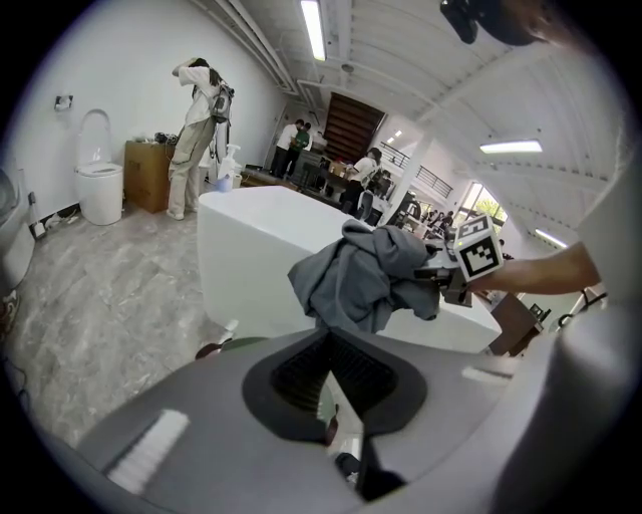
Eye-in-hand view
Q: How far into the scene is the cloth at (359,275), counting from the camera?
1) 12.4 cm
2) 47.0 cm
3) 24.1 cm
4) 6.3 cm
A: 3
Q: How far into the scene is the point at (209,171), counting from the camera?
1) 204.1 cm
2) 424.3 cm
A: 1
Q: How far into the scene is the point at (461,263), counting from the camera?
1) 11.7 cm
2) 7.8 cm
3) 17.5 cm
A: 3
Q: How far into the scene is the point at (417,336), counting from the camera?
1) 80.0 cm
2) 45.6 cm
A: 2
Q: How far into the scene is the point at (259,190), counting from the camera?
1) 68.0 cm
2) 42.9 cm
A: 1
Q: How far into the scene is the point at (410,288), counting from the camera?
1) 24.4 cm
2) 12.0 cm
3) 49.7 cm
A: 1
